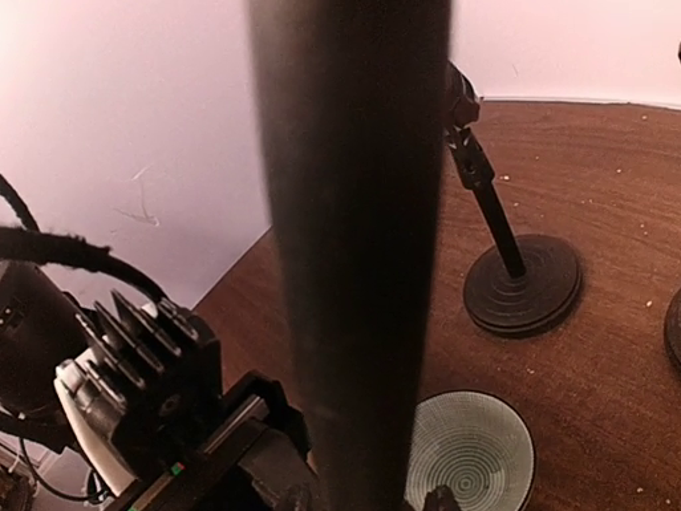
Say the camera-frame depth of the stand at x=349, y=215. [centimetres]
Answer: 3.3 centimetres
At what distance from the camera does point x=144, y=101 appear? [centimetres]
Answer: 64.7 centimetres
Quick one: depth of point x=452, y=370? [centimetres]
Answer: 37.0 centimetres
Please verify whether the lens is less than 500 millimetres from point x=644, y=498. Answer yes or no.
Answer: Yes
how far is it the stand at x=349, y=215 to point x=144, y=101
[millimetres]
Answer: 732 millimetres
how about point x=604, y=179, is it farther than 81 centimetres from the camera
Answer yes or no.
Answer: No
